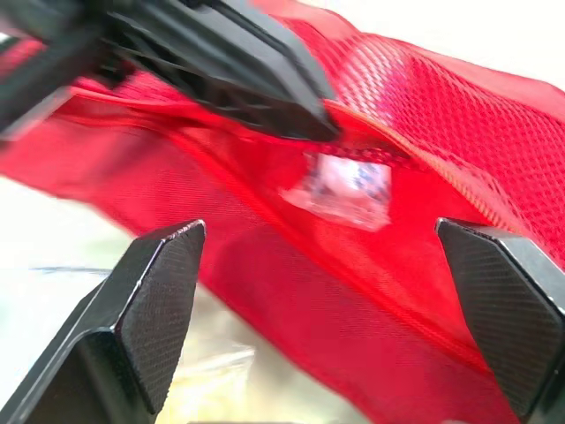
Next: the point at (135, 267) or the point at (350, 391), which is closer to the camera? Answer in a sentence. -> Of the point at (135, 267) and the point at (350, 391), the camera is closer to the point at (135, 267).
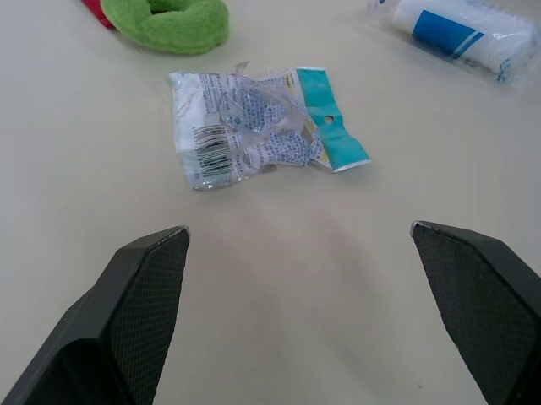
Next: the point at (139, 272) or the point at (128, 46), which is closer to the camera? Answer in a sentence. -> Of the point at (139, 272) and the point at (128, 46), the camera is closer to the point at (139, 272).
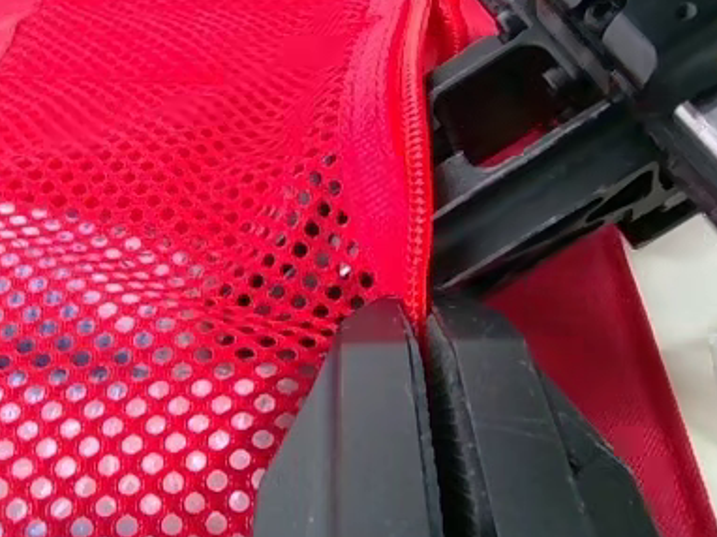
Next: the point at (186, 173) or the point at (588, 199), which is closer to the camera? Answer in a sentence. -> Of the point at (186, 173) and the point at (588, 199), the camera is closer to the point at (588, 199).
